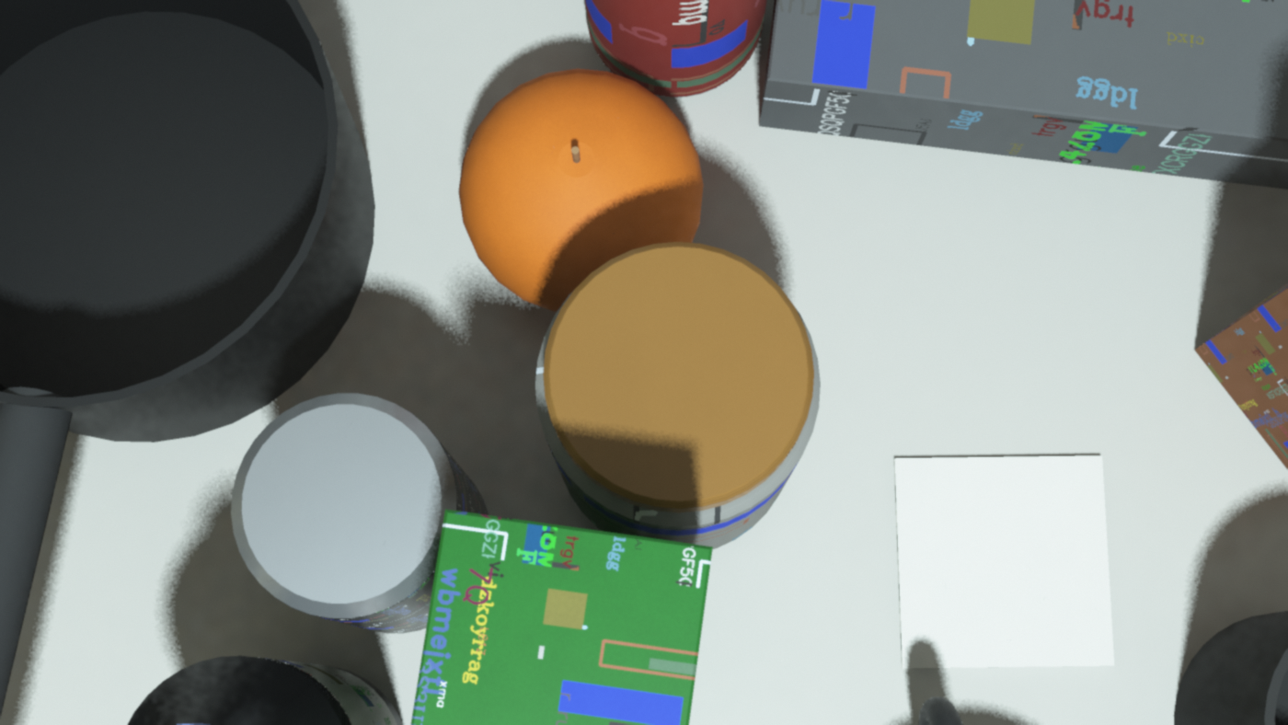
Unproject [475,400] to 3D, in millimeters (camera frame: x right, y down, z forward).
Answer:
(-61, 14, 659)

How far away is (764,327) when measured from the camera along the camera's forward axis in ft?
1.730

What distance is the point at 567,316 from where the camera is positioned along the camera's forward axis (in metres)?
0.528

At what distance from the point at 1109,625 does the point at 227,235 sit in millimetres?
345

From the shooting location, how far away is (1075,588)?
643 millimetres

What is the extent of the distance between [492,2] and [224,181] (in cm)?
12.0

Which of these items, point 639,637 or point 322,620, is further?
point 322,620

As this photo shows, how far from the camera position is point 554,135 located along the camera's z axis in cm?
59.8

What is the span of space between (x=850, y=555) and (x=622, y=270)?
171mm

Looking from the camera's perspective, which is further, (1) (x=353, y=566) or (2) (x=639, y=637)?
(1) (x=353, y=566)

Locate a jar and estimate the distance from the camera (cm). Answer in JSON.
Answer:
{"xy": [677, 393], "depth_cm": 52.4}

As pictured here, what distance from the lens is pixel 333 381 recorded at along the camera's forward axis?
66.1cm

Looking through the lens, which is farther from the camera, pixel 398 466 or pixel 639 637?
pixel 398 466

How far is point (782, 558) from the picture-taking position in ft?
2.127

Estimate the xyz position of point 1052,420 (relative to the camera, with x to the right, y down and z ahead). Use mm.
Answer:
(147, 21, 657)

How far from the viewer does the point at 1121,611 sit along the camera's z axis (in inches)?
25.35

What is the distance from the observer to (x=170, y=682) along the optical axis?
20.31 inches

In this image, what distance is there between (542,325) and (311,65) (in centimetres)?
12.4
